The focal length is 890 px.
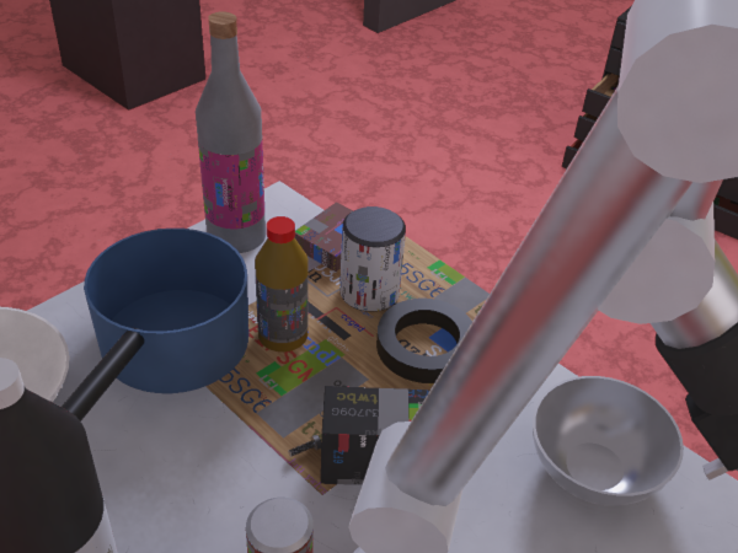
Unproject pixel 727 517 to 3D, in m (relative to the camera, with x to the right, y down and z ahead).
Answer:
(0.364, 0.246, 0.882)

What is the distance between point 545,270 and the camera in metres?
0.483

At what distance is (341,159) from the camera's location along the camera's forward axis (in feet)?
9.153

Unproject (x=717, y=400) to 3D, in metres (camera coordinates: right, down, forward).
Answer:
(0.209, 0.074, 0.521)

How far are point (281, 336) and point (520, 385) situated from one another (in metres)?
0.504

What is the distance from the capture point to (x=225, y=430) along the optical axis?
3.075 feet

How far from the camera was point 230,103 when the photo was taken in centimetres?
102.0

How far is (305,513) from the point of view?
711 millimetres

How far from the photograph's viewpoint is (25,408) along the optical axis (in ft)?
1.927

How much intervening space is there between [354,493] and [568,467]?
0.225 meters

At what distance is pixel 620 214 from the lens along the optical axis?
44.2cm

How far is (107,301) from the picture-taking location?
1.026m
